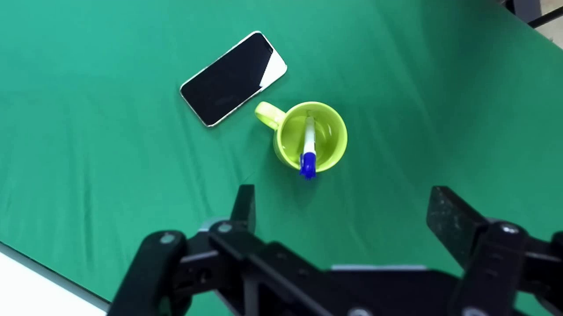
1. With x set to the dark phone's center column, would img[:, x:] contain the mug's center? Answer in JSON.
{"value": "yes"}
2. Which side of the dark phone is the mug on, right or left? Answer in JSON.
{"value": "right"}
